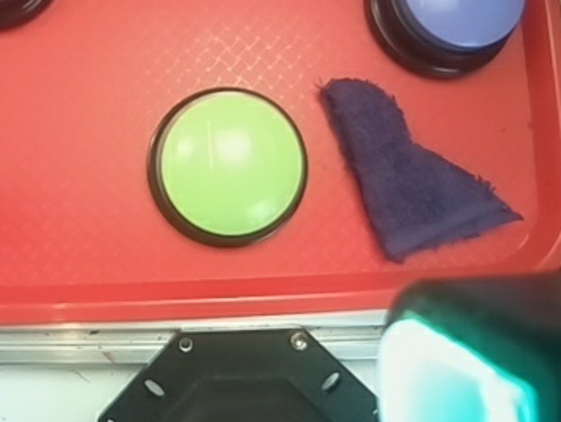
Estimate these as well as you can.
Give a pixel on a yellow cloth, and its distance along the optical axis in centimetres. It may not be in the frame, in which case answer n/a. n/a
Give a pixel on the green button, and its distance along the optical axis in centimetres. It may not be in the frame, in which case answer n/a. <230, 164>, 25.8 cm
